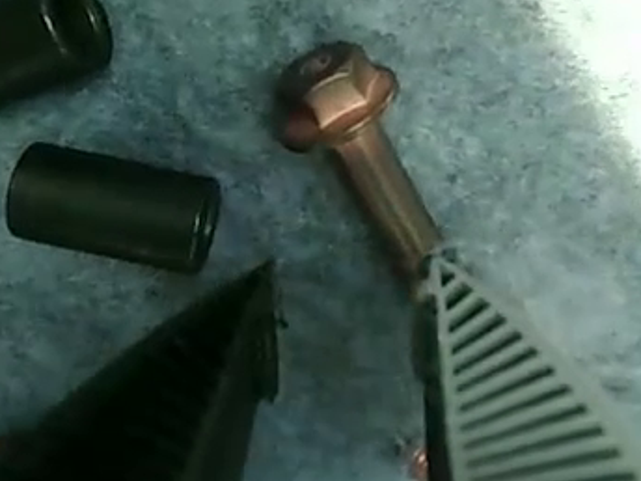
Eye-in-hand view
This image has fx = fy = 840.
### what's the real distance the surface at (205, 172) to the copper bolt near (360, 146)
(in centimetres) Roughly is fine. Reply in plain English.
Roughly 3 cm in a straight line.

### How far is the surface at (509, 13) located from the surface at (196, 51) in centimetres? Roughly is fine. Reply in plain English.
Approximately 5 cm.

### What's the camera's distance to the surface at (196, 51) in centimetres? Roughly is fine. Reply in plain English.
About 14 cm from the camera.

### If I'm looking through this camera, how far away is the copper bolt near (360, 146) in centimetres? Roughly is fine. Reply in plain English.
Around 14 cm.

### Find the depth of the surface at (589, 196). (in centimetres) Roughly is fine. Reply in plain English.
Approximately 15 cm.

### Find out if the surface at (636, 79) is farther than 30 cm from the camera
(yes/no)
no

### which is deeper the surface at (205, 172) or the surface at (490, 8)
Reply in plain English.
The surface at (205, 172), by depth.

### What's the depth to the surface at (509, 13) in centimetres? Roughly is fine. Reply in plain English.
It's 13 cm away.

